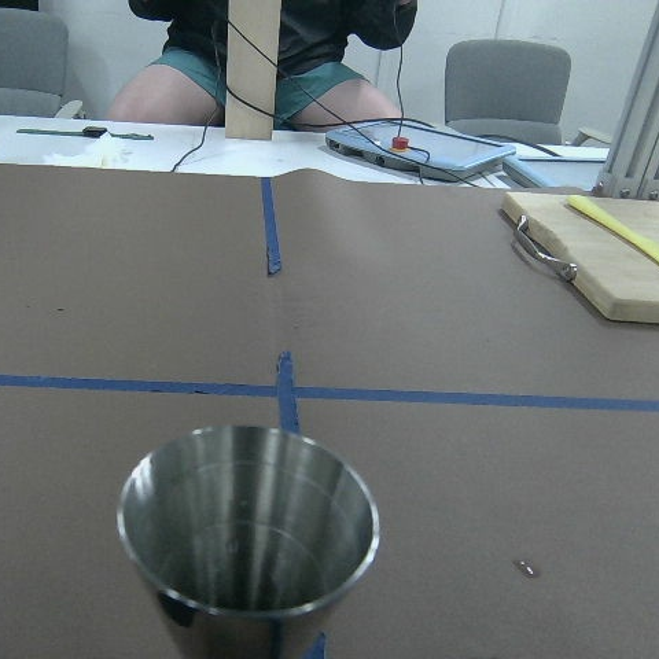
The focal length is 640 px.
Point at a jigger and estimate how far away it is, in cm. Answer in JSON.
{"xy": [249, 527], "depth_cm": 14.7}
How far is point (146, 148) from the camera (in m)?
1.170
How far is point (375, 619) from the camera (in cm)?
23.3
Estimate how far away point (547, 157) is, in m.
1.132
